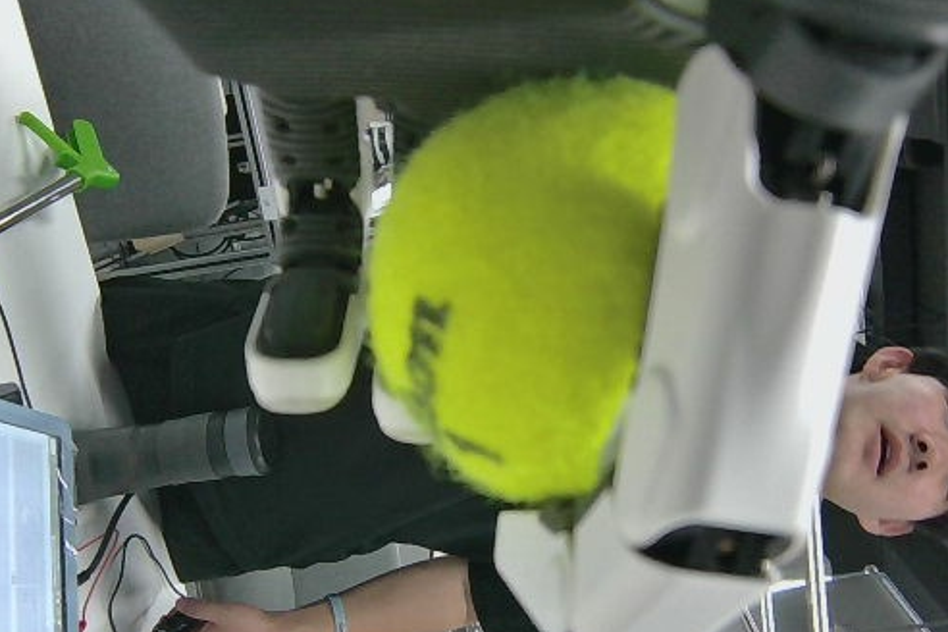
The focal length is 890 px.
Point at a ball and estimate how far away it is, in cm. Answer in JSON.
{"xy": [525, 282], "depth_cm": 10.3}
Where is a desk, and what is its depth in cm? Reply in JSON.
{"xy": [39, 318], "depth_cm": 94.7}
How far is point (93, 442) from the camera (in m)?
0.960
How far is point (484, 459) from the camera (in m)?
0.119
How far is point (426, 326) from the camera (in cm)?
11.5
